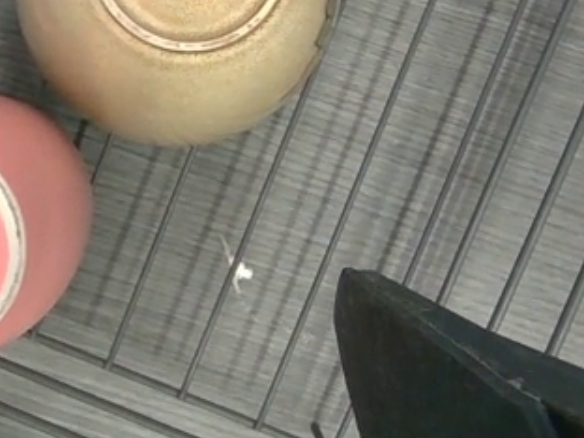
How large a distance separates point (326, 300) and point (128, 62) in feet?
0.461

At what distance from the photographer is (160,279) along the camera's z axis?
0.319 metres

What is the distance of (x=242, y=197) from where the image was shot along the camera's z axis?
32.2 cm

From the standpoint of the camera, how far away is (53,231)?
210 millimetres

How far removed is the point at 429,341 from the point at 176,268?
0.709 feet

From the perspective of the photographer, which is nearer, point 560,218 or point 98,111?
point 98,111

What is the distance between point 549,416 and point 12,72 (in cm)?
26.3

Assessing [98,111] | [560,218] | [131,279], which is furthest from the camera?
[560,218]

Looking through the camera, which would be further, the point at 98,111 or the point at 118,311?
the point at 118,311

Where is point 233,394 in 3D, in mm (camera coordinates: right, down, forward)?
(-25, 70, 329)

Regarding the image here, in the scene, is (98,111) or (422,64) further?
(422,64)

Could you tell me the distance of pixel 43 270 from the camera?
20.2cm

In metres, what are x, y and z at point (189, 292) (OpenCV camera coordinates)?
(-0.041, 0.029, 0.322)

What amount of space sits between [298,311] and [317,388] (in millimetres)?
32

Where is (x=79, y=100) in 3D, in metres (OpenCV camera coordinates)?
(-0.069, -0.039, 0.255)

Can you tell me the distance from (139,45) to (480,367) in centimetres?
15.7

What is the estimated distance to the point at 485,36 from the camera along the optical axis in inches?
13.15

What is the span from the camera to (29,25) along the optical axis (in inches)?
9.68

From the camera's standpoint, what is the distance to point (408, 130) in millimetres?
332

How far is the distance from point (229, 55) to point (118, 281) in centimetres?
12.0

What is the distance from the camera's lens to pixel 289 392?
0.333 meters

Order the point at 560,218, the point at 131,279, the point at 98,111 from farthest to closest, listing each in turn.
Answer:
the point at 560,218 → the point at 131,279 → the point at 98,111

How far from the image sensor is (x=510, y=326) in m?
0.347
